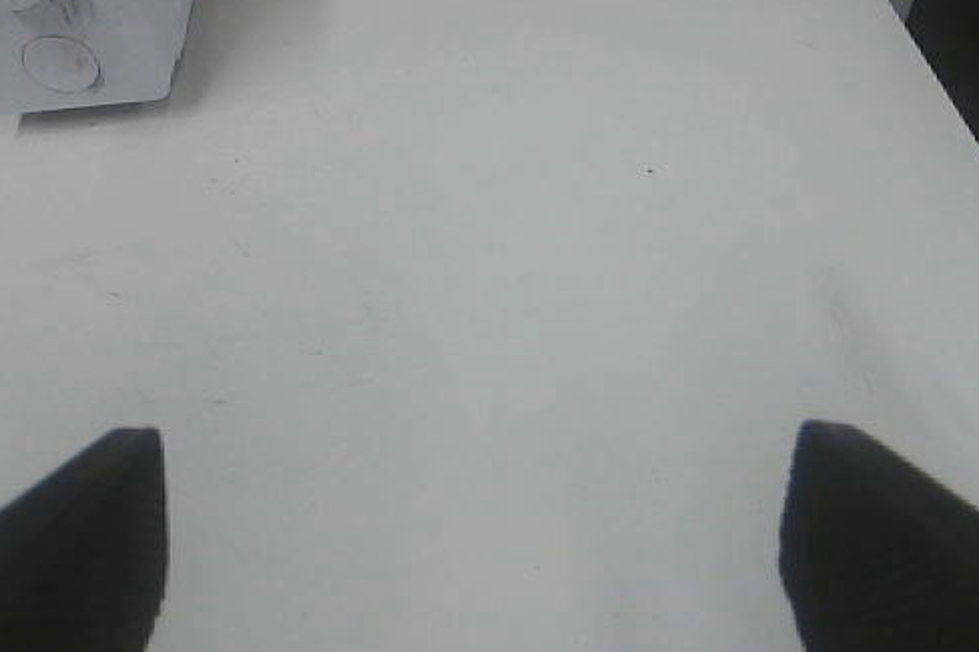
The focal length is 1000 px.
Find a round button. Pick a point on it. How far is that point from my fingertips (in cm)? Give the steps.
Where the fingertips would meet: pixel (476, 495), depth ≈ 12.0 cm
Round button: pixel (59, 63), depth ≈ 49.6 cm
Ahead = object depth − fingertip depth = 49.6 − 12.0 = 37.6 cm
Right of the fingertips ≈ -20.5 cm
Down from the fingertips ≈ -11.6 cm
Total distance = √(ahead² + right² + down²) = √(37.6² + (-20.5)² + (-11.6)²) = 44.4 cm
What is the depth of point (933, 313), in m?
0.421
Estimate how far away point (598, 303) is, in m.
0.432
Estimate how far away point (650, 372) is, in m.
0.408
